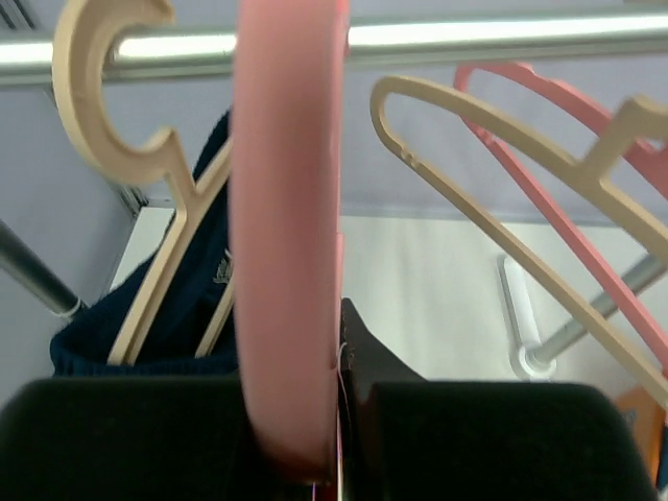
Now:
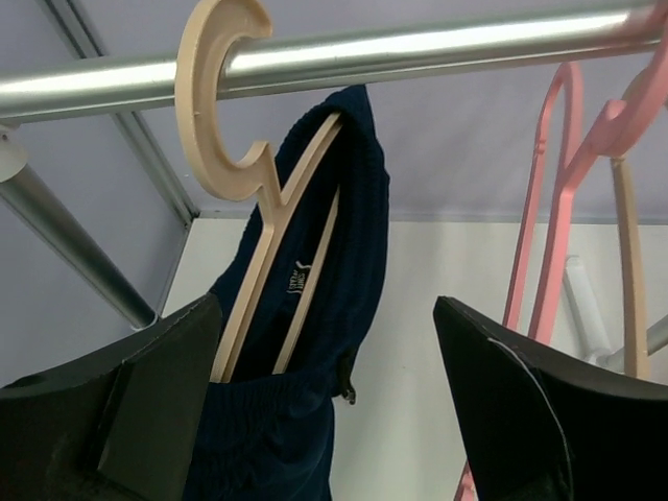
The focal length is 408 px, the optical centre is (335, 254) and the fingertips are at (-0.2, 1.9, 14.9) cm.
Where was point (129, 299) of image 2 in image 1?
[48, 284]
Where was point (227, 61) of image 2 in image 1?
[115, 46]
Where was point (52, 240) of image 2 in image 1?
out of view
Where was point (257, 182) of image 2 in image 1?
[162, 168]
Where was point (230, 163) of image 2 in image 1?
[124, 147]
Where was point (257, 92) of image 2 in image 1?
[151, 79]
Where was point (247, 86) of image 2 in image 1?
[138, 72]
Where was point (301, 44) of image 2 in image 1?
[187, 34]
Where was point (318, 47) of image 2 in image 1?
[207, 39]
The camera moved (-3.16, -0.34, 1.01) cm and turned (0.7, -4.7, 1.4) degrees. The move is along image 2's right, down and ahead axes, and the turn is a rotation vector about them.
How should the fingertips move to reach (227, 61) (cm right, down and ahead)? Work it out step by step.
Same point in image 1: (115, 46)
Lens distortion: small
Corrected for the turn = (115, 46) rotated by (-0.7, 4.7, -1.4) degrees = (153, 65)
Disparity in x = 153 − 227 = -74 px
Pixels from centre = 153 − 335 = -182 px
Depth = (focal length × move right − pixels from centre × move ahead) ÷ disparity = (408 × (-3.16) − (-182) × 1.01) ÷ (-74) = (-1289.28 − (-183.82)) ÷ (-74) = -1105.46 ÷ (-74) = 14.9 cm
Right of the camera = (x − centre x) × depth ÷ focal length = (227 − 335) × 14.9 ÷ 408 = -3.9 cm
Down from the camera = (y − centre y) × depth ÷ focal length = (61 − 254) × 14.9 ÷ 408 = -7.0 cm
Offset = (right, down, depth) − fingertips = (-3.9, -7.0, 14.9) − (-0.2, 1.9, 14.9) = (-3.7, -8.9, 0.0) cm
Between the fingers? no
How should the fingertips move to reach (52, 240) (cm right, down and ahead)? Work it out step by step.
Same point in image 1: out of view, so can't triangulate
Estimated depth ≈ 21.2 cm
Right of the camera ≈ -14.9 cm
Down from the camera ≈ -0.7 cm
Offset = (right, down, depth) − fingertips = (-14.9, -0.7, 21.2) − (-0.2, 1.9, 14.9) = (-14.7, -2.6, 6.3) cm
Between the fingers? no
